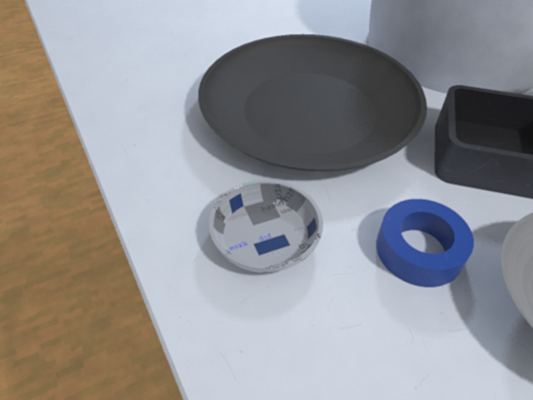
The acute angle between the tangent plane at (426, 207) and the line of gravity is 90°.
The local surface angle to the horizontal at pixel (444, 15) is 89°.
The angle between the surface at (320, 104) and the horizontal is 0°.
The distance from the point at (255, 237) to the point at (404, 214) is 9.4 cm.
